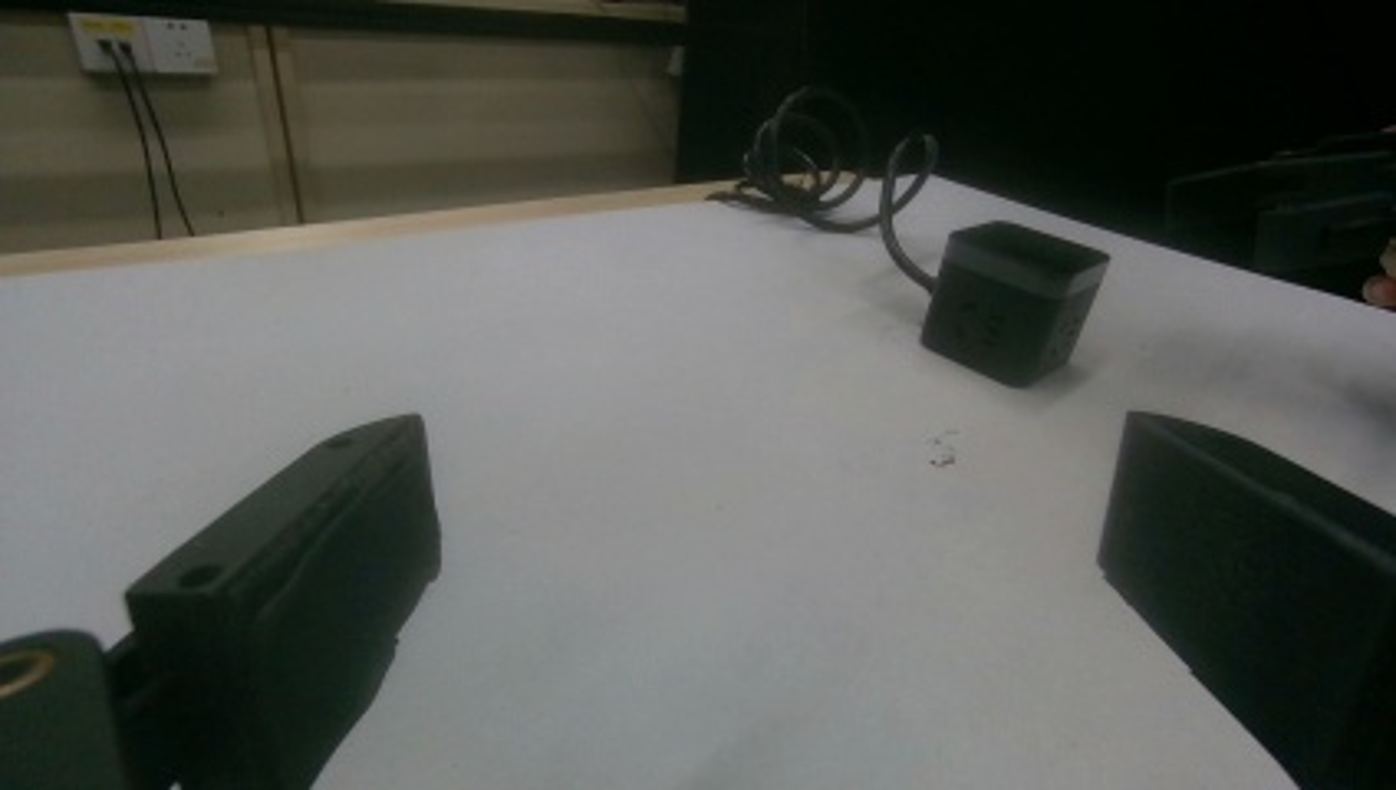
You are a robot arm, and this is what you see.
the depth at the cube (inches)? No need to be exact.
Approximately 12 inches
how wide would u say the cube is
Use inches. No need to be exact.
Approximately 3 inches
